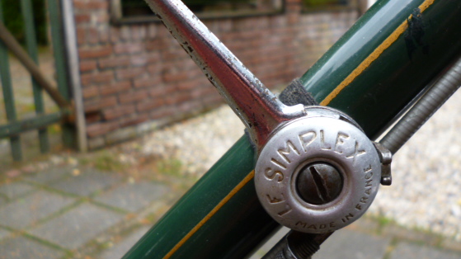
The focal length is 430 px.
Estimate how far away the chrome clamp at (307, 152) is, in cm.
11.2
